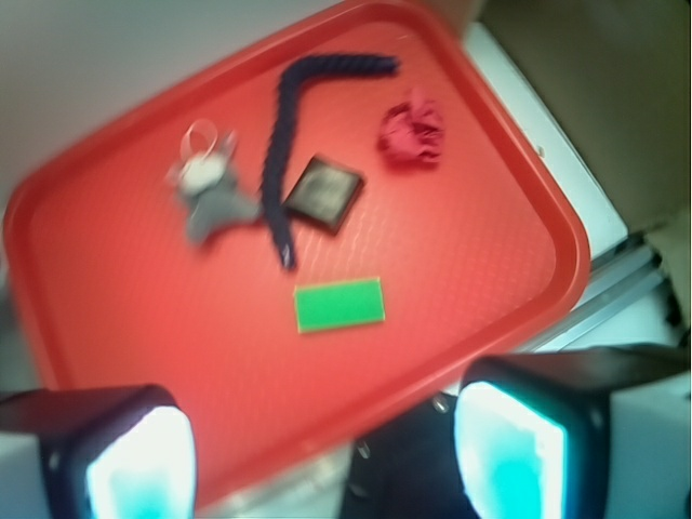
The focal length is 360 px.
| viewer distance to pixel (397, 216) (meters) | 0.276 |
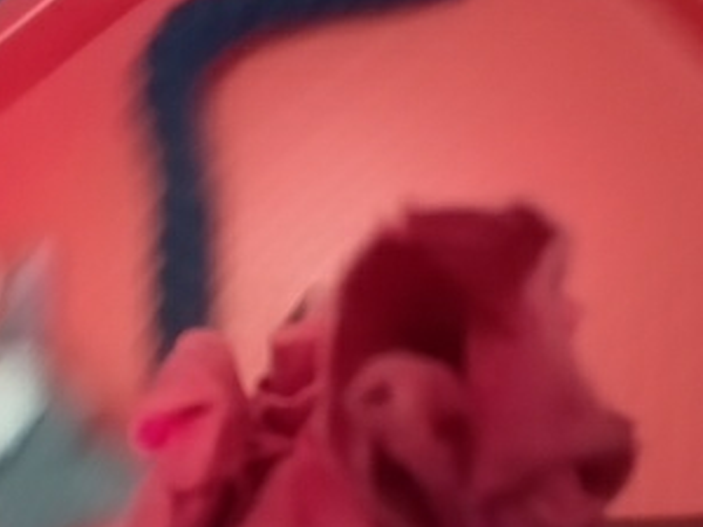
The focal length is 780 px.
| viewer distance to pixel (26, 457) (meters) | 0.173 |
